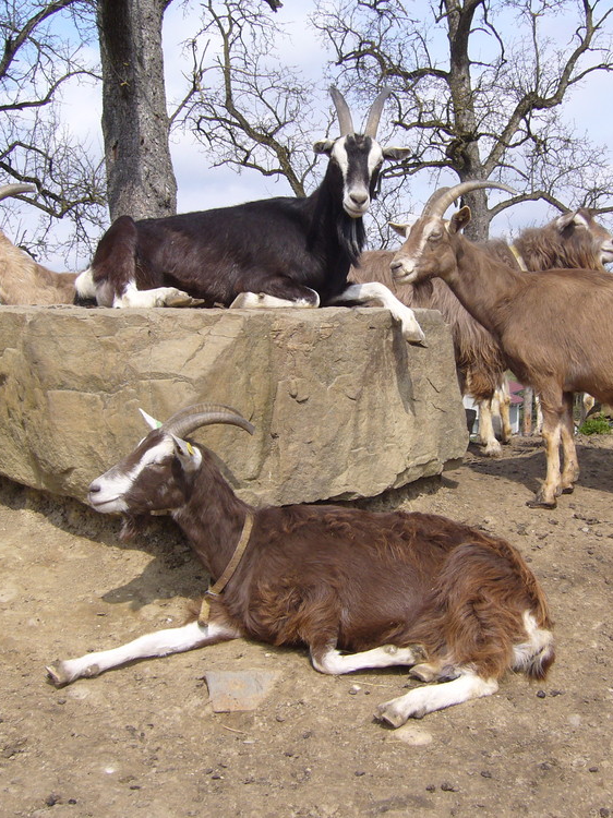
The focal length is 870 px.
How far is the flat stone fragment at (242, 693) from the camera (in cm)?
359.0
